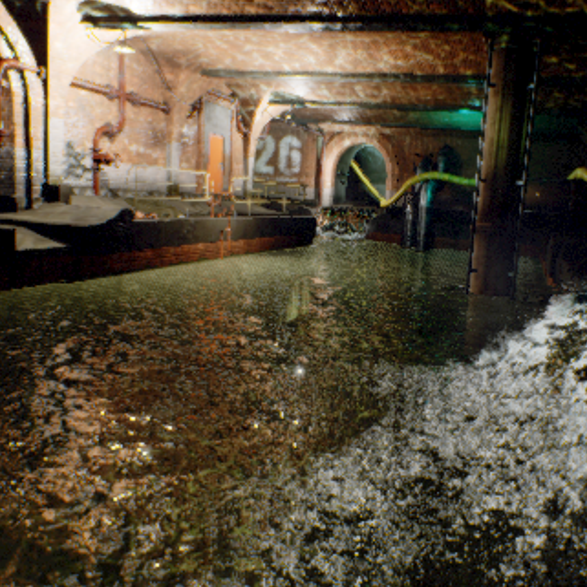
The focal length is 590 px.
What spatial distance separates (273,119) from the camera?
2592 cm

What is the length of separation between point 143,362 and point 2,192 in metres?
5.06

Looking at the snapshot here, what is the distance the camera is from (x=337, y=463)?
13559 millimetres

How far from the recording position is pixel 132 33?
49.5 ft

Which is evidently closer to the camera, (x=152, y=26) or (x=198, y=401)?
(x=152, y=26)

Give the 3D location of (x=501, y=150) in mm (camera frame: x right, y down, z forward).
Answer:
(4876, -3305, 13036)

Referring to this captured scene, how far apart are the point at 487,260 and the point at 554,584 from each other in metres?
7.98

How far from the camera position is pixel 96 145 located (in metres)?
16.2

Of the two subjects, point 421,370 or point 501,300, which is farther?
point 421,370

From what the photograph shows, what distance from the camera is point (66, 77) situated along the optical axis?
1472 cm

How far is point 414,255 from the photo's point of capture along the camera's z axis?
28.1 m

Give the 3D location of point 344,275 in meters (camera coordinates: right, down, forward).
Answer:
(2.88, -0.95, 30.95)

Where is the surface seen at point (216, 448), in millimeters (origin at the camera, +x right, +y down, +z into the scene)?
(-1720, 3698, 14267)

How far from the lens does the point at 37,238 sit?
1277cm

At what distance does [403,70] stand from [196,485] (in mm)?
11785

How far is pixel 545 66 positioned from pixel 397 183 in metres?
17.1

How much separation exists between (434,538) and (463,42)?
11.1 m

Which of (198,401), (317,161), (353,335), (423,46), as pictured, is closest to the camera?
(423,46)

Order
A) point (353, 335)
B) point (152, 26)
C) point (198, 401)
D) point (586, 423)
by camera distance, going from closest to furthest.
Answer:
1. point (586, 423)
2. point (152, 26)
3. point (198, 401)
4. point (353, 335)

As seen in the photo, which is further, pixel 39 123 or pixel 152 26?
pixel 39 123

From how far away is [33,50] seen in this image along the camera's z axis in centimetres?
1407

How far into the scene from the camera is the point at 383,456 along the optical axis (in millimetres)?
14358

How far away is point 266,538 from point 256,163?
2624 centimetres
